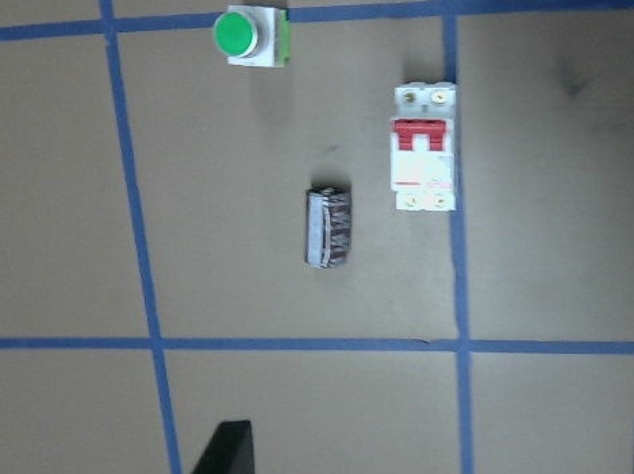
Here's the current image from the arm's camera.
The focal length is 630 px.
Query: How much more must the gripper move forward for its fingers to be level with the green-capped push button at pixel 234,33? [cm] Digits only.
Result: 21.7
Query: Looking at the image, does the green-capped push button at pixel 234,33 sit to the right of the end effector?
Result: No.
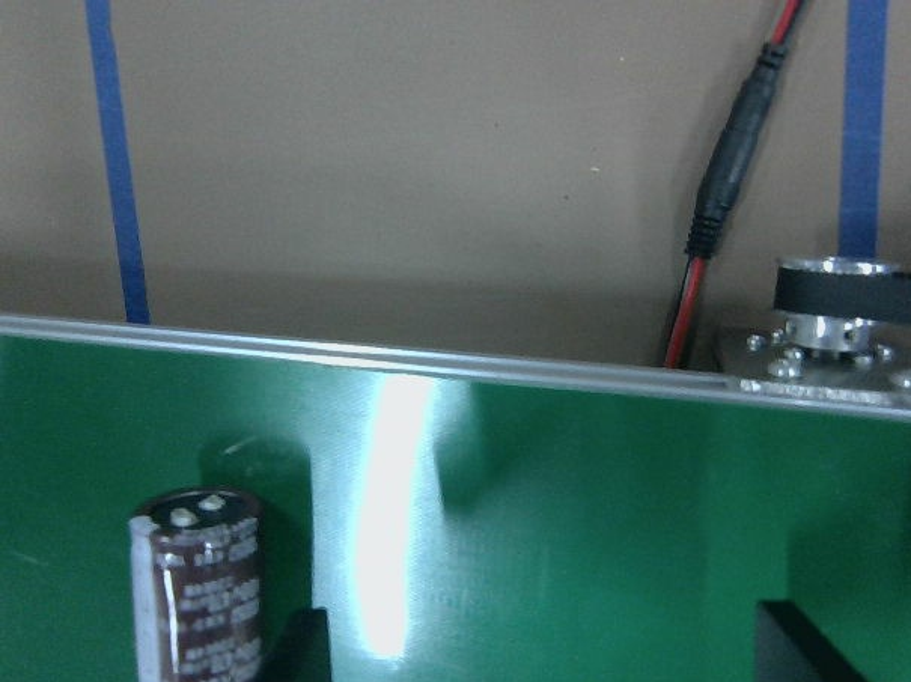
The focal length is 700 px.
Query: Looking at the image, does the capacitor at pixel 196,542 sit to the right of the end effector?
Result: No.
